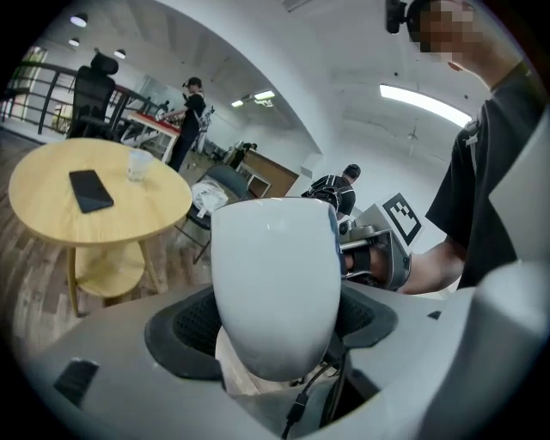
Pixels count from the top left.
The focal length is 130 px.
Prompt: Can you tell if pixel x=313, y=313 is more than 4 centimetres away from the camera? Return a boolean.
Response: true

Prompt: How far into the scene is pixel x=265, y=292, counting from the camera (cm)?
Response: 6 centimetres

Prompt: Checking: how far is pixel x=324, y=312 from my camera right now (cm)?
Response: 7 centimetres

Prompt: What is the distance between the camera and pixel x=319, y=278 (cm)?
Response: 6 centimetres

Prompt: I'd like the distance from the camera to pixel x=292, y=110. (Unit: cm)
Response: 197 centimetres

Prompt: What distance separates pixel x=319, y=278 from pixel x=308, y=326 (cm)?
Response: 3 centimetres

